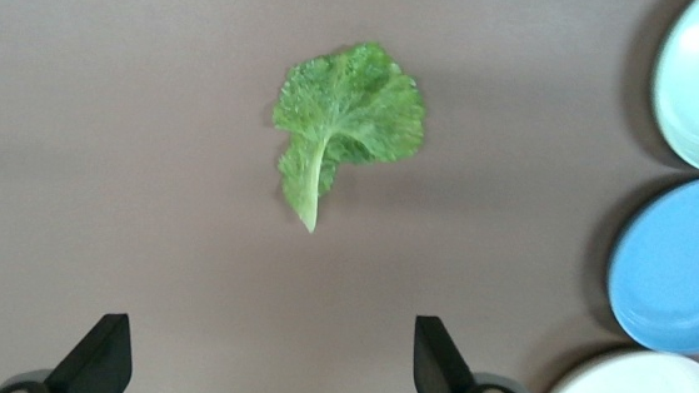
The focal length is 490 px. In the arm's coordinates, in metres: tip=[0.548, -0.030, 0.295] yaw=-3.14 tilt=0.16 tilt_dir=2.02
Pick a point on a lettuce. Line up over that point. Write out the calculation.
Lettuce: pixel (350, 108)
Going straight down, the gripper lands at: (269, 155)
Error right in the picture ≈ 0.073 m
Error up in the picture ≈ 0.044 m
Picture right, in the arm's axes = (cos(yaw), sin(yaw)) = (cos(-3.14), sin(-3.14)) = (-1.000, -0.002)
Picture up, in the arm's axes = (-sin(yaw), cos(yaw)) = (0.002, -1.000)
Move = error right × picture right + error up × picture up = 0.073 × (-1.000, -0.002) + 0.044 × (0.002, -1.000) = (-0.073, -0.044) m
New position = tip + move = (0.548, -0.030) + (-0.073, -0.044) = (0.475, -0.074) m
Distance to move = √((-0.073)² + (-0.044)²) = 0.085 m
Lined up already (within 0.02 m)? 0.085 ≥ 0.02, so no
